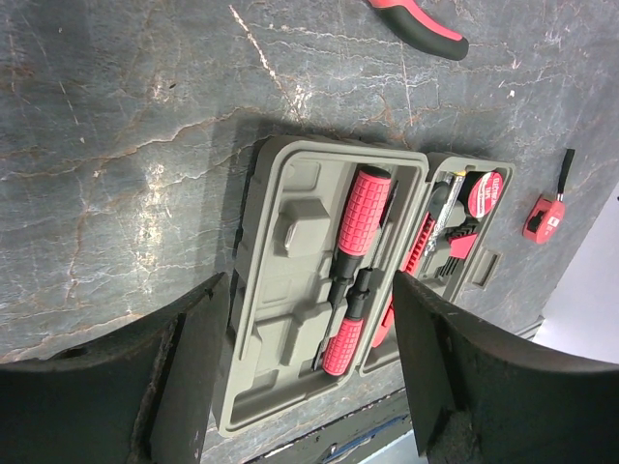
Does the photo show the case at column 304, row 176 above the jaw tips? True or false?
True.
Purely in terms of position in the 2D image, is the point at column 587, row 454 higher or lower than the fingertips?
The point at column 587, row 454 is lower in the 2D image.
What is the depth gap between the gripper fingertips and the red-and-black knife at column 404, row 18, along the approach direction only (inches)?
4.8 in more.
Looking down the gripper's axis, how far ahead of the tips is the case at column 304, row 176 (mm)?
Roughly 81 mm.
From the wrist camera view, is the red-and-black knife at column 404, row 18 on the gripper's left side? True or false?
false
